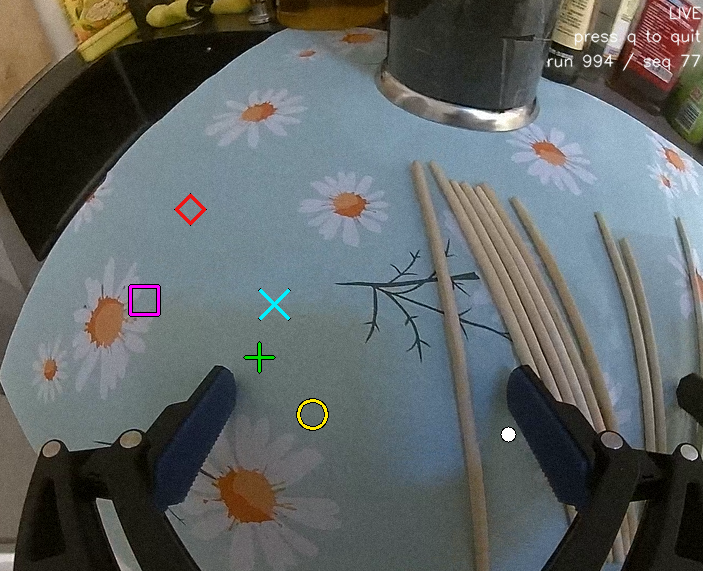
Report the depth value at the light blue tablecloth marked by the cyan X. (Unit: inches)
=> 5.1 in
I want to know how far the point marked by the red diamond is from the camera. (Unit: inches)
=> 6.1 in
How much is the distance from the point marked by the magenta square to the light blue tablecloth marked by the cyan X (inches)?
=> 2.6 in
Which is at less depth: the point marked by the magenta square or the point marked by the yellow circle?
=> the point marked by the yellow circle
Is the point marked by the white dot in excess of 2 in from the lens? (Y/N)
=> Y
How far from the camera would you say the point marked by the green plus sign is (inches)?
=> 4.8 in
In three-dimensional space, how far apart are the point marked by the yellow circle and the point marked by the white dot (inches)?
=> 2.8 in
